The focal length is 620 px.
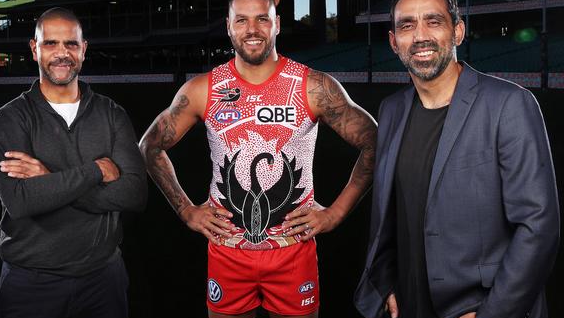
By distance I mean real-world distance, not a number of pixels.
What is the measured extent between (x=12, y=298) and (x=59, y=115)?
85 cm

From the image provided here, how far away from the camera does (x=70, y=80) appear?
2.90 metres

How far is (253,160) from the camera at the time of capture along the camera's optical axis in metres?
3.25

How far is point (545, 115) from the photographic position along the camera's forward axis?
40.7ft

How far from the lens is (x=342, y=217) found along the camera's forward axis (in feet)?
11.0

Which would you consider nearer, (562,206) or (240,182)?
(240,182)

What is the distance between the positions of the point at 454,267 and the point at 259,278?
1.24 meters

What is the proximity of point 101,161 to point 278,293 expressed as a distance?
114 centimetres

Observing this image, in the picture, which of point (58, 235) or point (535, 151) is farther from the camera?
point (58, 235)

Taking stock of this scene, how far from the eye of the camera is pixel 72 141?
287 cm

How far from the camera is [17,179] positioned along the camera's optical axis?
2.70 meters

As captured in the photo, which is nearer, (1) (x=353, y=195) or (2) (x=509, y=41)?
(1) (x=353, y=195)

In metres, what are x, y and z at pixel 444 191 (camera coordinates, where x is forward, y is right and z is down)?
(2.30, 0.60, 0.12)

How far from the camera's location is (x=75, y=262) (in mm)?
2786

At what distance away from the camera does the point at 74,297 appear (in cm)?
281

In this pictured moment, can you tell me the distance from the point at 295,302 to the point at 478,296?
3.85 ft

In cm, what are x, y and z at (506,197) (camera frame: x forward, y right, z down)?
(218, 79, 13)

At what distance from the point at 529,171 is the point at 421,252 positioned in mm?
542

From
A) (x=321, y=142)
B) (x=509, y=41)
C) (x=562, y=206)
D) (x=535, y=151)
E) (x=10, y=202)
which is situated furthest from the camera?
(x=509, y=41)

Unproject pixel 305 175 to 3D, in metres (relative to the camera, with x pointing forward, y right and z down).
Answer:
(3.30, 0.12, 0.09)

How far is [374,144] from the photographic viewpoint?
337cm

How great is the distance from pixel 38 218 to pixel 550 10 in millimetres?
28051

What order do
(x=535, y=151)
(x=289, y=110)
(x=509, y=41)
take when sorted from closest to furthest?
(x=535, y=151) < (x=289, y=110) < (x=509, y=41)
